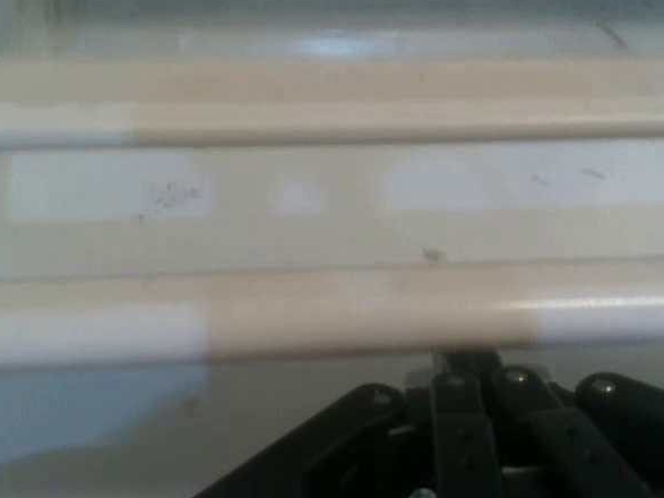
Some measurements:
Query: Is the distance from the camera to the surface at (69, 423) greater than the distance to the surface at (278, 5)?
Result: no
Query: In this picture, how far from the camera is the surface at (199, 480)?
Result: 0.250 m
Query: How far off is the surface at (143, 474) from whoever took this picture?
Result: 0.250 m
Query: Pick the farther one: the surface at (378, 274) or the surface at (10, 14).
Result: the surface at (10, 14)
